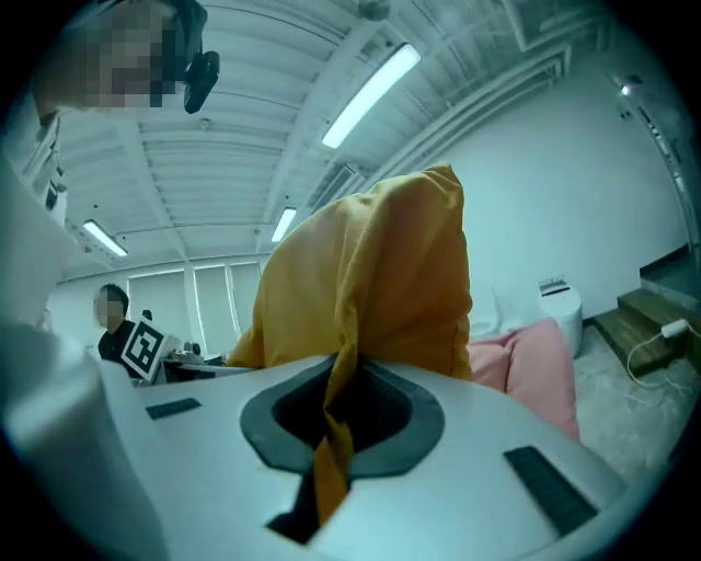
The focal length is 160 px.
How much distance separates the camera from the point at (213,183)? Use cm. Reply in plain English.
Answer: The point at (213,183) is at a depth of 166.8 cm.
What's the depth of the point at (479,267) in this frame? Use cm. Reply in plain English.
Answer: In this image, the depth of the point at (479,267) is roughly 165.2 cm.
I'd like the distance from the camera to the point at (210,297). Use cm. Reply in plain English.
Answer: The distance from the camera to the point at (210,297) is 320.4 cm.
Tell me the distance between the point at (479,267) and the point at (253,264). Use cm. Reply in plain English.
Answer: The point at (479,267) and the point at (253,264) sit about 467.1 cm from each other.
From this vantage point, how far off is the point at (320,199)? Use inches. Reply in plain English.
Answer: Looking through the camera, the point at (320,199) is about 103.2 in away.
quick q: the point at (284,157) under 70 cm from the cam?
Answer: no
